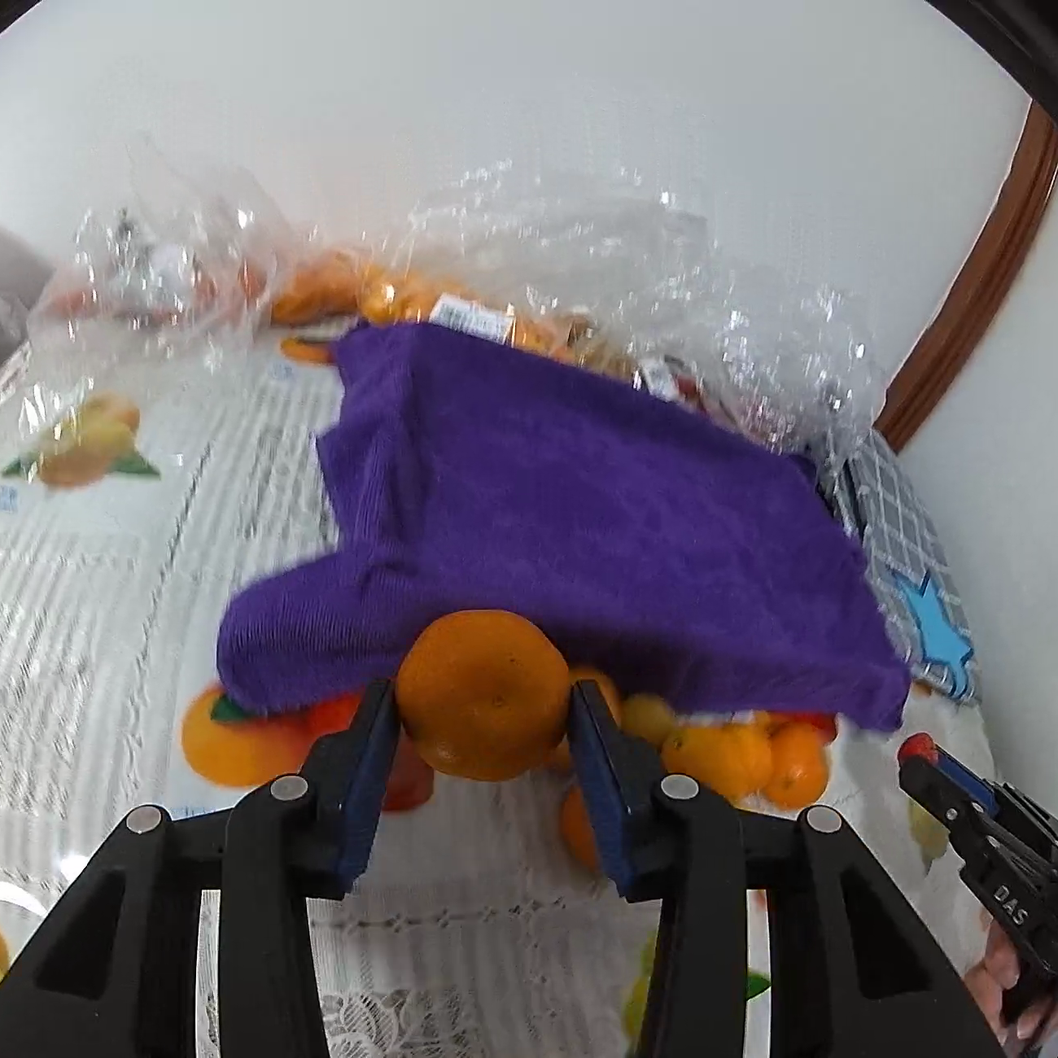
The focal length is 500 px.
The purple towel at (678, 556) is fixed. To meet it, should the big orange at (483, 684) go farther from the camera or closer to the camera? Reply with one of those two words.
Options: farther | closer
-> farther
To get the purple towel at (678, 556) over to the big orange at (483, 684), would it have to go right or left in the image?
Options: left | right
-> left
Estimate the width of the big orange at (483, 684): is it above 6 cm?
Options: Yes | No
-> No
